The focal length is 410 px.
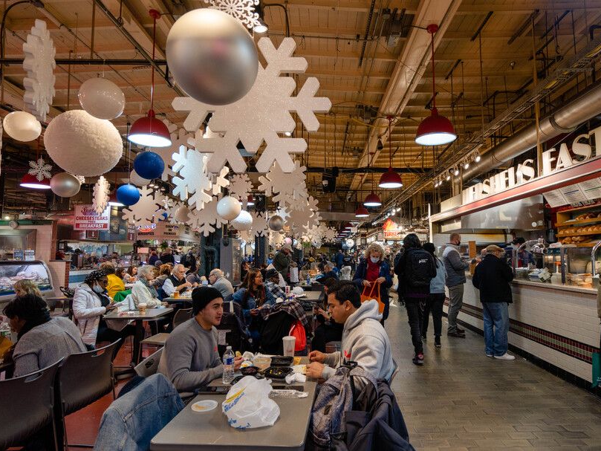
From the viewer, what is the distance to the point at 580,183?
248 inches

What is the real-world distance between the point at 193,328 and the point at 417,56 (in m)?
4.82

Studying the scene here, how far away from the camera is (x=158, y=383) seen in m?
2.25

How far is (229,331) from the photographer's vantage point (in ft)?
14.6

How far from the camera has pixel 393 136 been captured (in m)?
10.5

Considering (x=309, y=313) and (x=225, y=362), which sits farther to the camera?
(x=309, y=313)

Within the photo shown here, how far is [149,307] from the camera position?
282 inches

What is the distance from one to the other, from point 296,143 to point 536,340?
5431 millimetres

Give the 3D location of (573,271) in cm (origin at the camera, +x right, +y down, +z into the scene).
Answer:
(386, 65, 543)

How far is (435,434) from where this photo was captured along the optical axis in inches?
146

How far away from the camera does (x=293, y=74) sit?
6.83m

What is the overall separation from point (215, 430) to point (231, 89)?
1603 millimetres

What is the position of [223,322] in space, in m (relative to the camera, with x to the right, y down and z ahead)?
(-0.86, 1.10, 4.71)

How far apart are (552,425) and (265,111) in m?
3.92

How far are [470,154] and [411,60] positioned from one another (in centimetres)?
301

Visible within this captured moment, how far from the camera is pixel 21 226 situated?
1144 cm

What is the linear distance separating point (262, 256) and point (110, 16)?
14042mm

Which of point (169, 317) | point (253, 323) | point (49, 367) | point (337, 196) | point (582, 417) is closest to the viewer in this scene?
point (49, 367)

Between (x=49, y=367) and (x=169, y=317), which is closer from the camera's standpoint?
(x=49, y=367)

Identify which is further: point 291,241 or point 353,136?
point 291,241

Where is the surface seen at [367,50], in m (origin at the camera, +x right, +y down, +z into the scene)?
(1.07, -2.76, 6.36)

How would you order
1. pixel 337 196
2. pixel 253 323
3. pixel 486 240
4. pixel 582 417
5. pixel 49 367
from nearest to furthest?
pixel 49 367 → pixel 582 417 → pixel 253 323 → pixel 486 240 → pixel 337 196

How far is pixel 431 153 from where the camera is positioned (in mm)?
12784
